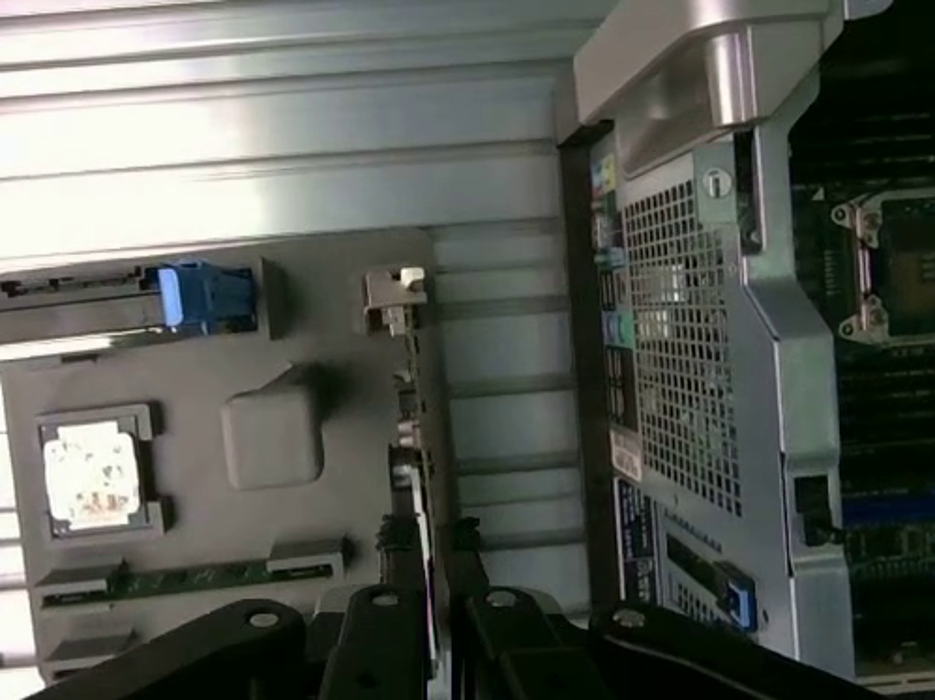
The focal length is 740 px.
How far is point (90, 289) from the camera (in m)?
0.214
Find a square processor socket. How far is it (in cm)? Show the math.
Location: (920, 238)
Opposite edges: (909, 189), (919, 340)
Size in the image = √((919 - 909)² + (340 - 189)²) = 151 px
True size ≈ 7.4 cm
Distance from the camera = focal length × true size / size in the image = 740 × 7.4 / 151 = 36.3 cm
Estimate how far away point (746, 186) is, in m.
0.220
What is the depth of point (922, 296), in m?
0.354
